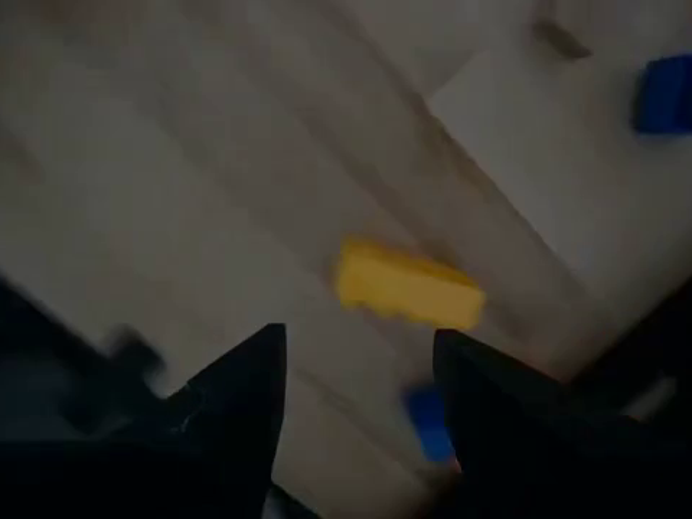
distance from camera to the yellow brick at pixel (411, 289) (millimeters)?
202
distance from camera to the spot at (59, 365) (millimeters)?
225
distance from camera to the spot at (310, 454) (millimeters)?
253
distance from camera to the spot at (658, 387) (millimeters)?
233
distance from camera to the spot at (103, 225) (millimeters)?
210
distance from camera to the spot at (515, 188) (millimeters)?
226
